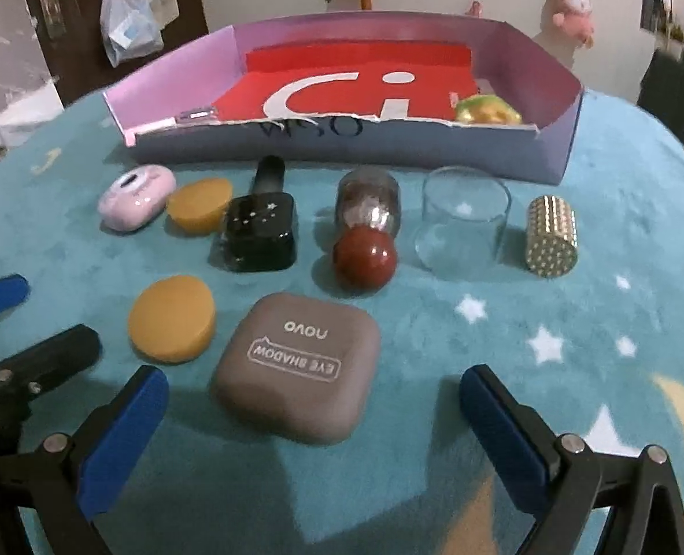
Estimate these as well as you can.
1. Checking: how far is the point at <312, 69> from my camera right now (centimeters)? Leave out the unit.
34.2
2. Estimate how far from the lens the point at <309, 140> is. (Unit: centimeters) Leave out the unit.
19.2
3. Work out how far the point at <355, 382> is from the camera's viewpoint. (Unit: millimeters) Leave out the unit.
102
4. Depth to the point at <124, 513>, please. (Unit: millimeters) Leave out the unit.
86
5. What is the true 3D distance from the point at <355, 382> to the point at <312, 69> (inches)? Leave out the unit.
14.0
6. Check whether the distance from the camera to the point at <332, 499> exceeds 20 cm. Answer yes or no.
no
